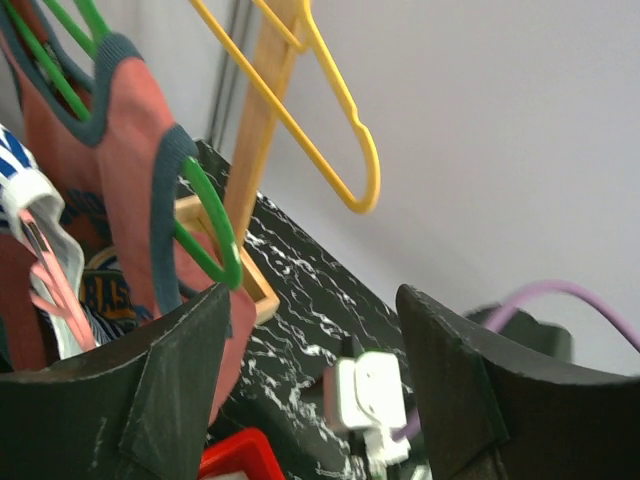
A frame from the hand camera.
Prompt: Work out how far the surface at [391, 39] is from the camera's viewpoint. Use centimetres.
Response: Roughly 53 centimeters.

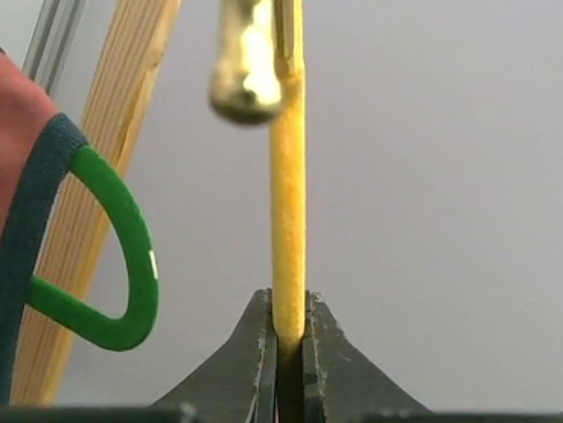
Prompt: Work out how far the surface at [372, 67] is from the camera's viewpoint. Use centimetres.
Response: Roughly 61 centimeters.

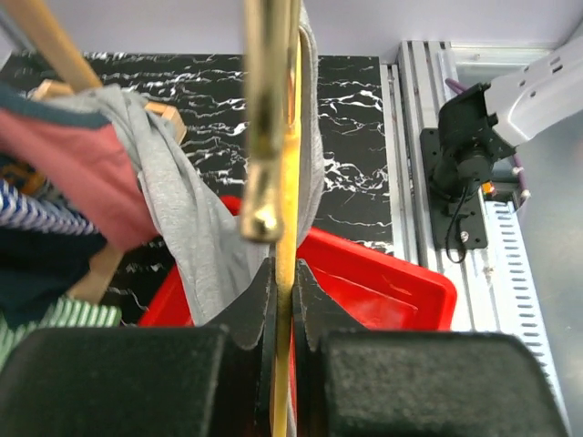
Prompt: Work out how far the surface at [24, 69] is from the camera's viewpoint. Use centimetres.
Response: Roughly 66 centimeters.

